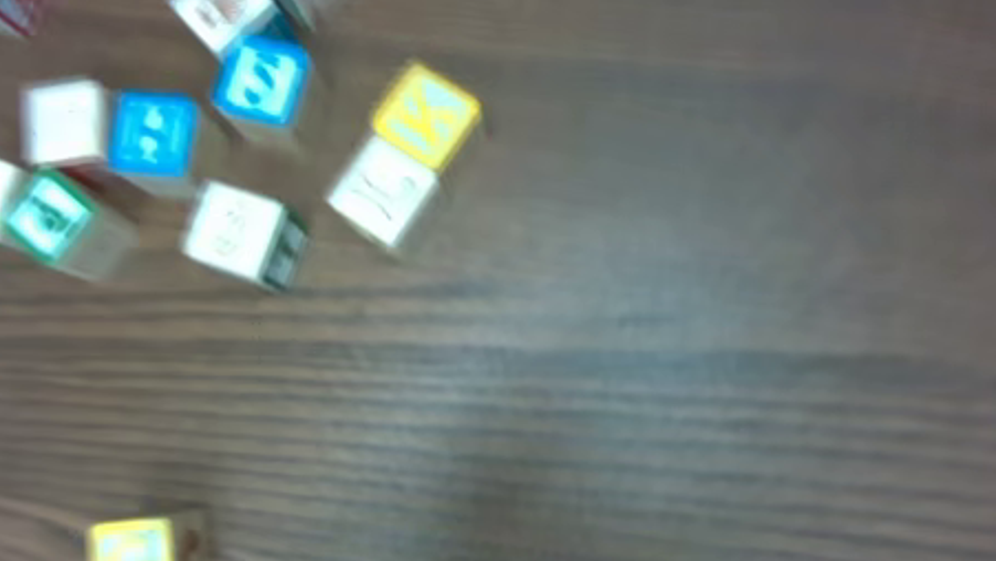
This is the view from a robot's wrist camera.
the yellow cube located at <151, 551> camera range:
251 millimetres.
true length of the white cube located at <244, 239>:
43 millimetres.
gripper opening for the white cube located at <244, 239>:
30 millimetres.
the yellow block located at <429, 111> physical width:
34 millimetres.
